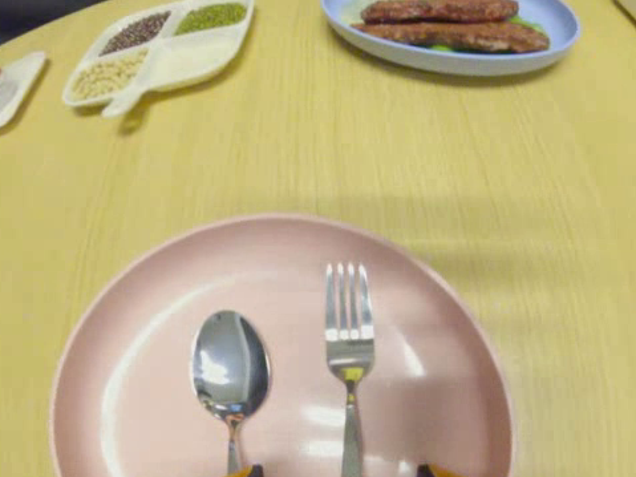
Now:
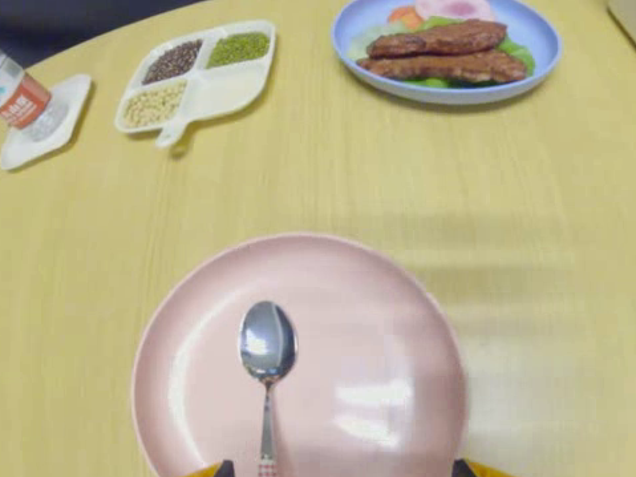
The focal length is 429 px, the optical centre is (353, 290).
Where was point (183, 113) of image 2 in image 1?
[139, 82]
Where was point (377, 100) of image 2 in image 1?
[372, 68]
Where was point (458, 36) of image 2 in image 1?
[468, 3]
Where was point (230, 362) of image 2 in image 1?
[181, 382]
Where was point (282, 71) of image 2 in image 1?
[259, 38]
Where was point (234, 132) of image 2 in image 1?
[197, 103]
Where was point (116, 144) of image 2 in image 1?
[61, 120]
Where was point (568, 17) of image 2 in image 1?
[579, 2]
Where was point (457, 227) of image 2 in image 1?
[472, 213]
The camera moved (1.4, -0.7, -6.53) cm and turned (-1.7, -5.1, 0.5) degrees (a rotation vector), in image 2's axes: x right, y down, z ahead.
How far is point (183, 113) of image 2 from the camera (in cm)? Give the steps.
Match in image 1: (139, 82)
Lens distortion: too large to triangulate
Depth ≈ 32.4 cm
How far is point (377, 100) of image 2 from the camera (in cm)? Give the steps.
Match in image 1: (372, 68)
Lens distortion: too large to triangulate
Depth ≈ 32.3 cm
